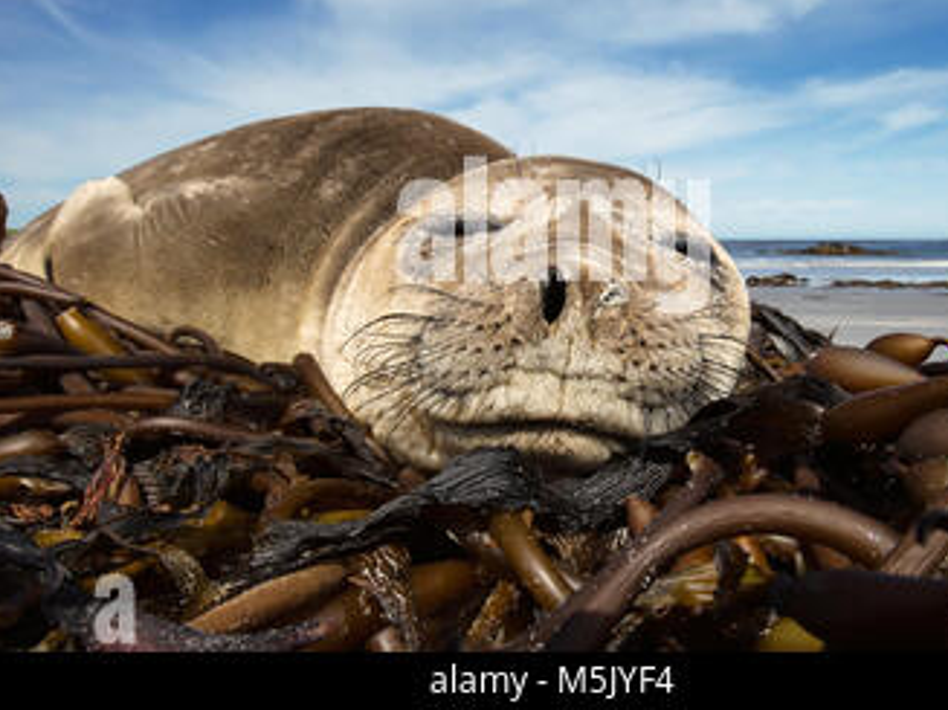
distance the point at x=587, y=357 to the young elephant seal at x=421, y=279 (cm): 18.7
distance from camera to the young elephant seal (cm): 76.1
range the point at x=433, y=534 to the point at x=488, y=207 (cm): 32.1
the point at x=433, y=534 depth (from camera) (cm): 54.1
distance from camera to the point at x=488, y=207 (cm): 80.4
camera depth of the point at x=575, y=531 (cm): 54.7
